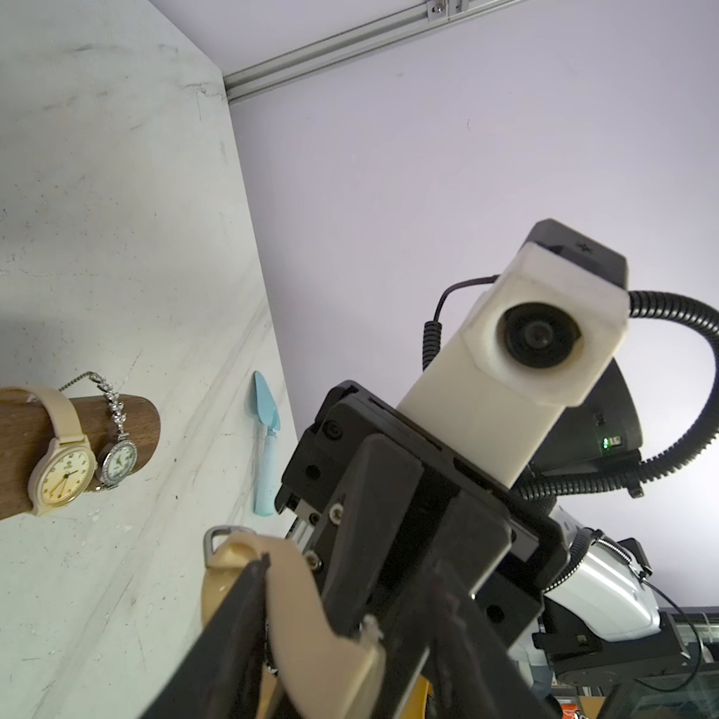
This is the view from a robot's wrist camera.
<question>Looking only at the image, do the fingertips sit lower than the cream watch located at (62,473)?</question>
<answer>Yes.</answer>
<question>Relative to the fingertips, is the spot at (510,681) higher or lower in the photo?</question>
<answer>Lower.</answer>
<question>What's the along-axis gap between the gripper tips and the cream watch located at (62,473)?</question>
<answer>~9.7 centimeters.</answer>
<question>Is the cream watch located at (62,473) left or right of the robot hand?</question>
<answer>Left.</answer>
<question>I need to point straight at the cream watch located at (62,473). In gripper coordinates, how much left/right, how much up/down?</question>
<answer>Left: 15.0 centimeters; down: 5.7 centimeters.</answer>
